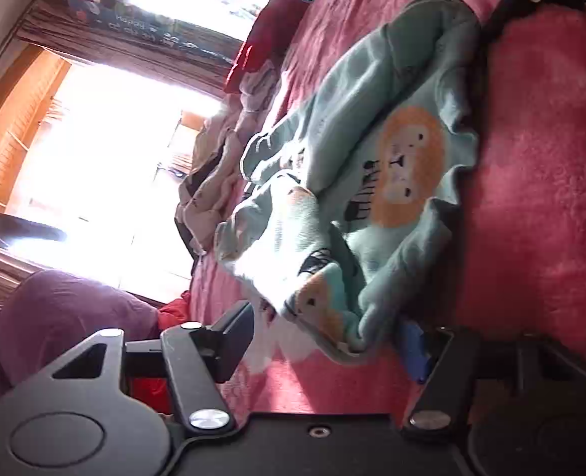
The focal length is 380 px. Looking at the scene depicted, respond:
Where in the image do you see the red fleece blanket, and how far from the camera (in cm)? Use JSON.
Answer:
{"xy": [571, 150], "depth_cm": 9.2}

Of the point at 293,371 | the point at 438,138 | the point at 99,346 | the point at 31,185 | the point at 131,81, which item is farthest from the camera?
the point at 31,185

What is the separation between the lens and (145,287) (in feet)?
11.21

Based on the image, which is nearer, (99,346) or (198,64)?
(99,346)

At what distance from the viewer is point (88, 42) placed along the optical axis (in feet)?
6.83

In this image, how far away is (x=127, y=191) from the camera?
11.417 feet

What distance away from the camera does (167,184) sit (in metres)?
3.60

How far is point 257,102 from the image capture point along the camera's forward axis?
2.717 ft

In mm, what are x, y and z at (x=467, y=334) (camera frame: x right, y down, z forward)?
(46, 26, 89)

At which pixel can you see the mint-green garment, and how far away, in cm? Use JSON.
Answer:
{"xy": [370, 180], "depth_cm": 21.2}

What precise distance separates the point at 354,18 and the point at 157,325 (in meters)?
0.72

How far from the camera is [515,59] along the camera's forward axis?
125 millimetres

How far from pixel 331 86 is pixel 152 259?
138.84 inches

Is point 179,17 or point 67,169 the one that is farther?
point 67,169

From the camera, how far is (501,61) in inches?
5.24

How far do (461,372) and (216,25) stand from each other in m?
2.37

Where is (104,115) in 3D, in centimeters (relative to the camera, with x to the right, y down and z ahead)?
(-193.3, -121.0, 332.3)

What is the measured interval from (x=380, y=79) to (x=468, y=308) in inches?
5.59

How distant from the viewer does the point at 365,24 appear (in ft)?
1.08
